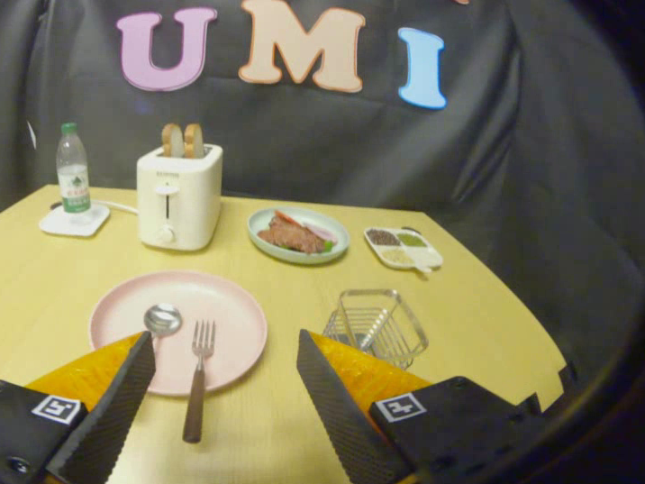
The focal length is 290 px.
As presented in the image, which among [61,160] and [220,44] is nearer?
[61,160]

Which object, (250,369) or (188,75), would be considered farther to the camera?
(188,75)

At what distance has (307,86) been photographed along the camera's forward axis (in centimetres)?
70.1

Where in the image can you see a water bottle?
(72, 171)

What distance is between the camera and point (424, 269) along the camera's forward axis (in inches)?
21.44

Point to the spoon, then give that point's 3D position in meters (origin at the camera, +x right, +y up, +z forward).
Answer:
(161, 321), at (-0.181, -0.112, 0.298)

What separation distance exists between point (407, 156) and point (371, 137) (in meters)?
0.133

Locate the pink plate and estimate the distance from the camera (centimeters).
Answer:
(228, 308), 35.5 centimeters

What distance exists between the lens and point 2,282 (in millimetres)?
237

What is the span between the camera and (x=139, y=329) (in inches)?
10.97

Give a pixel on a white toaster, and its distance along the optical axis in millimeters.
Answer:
[179, 196], 396 millimeters

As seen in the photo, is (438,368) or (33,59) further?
(33,59)

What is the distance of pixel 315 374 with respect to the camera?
119 millimetres

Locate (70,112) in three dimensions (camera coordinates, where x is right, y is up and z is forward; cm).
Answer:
(-69.1, 43.3, 53.4)

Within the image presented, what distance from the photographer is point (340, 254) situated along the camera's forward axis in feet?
1.729

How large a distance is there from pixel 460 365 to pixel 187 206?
48.2 cm

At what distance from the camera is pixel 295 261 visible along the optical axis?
0.492 m

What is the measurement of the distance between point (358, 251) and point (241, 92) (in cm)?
55.5

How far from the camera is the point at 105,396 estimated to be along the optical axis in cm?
6.5

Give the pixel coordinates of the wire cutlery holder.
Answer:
(379, 324)

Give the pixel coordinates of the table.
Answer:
[12,290]

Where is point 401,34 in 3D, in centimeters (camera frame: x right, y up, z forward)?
(30.5, 67.9, 65.6)

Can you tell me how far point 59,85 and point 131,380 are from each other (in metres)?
0.961
